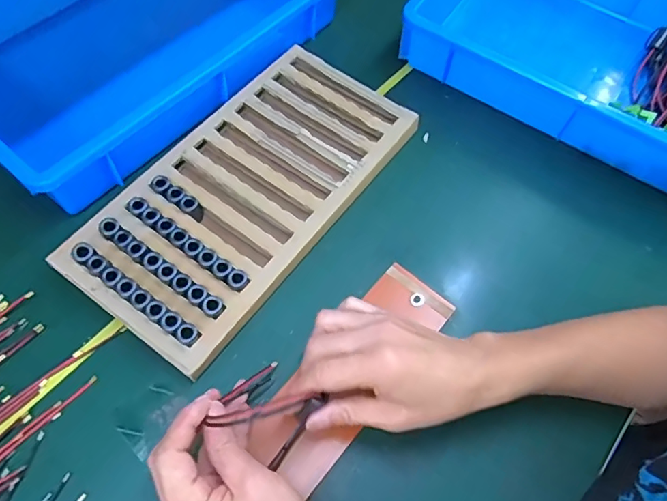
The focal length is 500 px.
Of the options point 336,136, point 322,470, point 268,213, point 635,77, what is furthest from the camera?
point 635,77

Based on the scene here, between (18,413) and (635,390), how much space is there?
49.1 cm

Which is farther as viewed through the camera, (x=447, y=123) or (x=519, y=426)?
(x=447, y=123)

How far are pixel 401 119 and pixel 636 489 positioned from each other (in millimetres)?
389

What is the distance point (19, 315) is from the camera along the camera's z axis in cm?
43.8

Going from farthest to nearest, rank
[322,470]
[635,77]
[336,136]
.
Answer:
[635,77] > [336,136] > [322,470]

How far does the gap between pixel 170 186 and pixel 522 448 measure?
1.282ft

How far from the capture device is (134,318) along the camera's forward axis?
16.69 inches

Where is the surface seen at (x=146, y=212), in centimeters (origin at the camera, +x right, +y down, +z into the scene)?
(-17.3, -3.5, 46.4)

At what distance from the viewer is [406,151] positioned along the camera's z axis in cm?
54.2

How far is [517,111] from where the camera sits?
0.561 metres

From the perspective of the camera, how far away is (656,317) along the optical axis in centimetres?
39.7

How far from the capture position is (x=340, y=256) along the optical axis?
1.570 feet

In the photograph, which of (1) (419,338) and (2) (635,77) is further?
(2) (635,77)

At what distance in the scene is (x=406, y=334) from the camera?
36.5cm

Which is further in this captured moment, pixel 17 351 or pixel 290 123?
pixel 290 123

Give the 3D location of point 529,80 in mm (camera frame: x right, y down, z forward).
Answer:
(199, -173, 508)

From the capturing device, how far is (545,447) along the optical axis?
1.365ft

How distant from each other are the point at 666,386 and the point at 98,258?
1.569 feet

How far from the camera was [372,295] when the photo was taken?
1.542 ft

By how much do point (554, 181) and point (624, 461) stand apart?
291mm

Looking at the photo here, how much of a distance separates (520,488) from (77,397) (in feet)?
1.215

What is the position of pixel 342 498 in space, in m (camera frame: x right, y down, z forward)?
(0.007, 0.198, 0.399)
